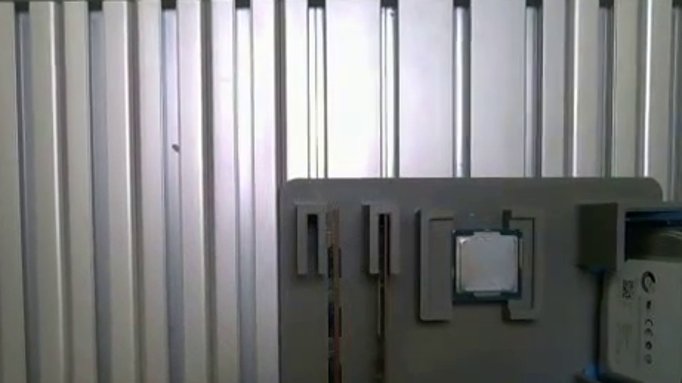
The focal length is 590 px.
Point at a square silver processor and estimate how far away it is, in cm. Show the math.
Location: (485, 255)
Endpoints: (488, 231), (488, 297)
Apparent span = 297 - 231 = 66 px
Actual span: about 3.4 cm
Depth = focal length * actual span / apparent span = 590 * 3.4 / 66 = 30.4 cm
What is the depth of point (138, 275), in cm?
32.0
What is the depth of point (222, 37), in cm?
31.4
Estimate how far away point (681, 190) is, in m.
0.318
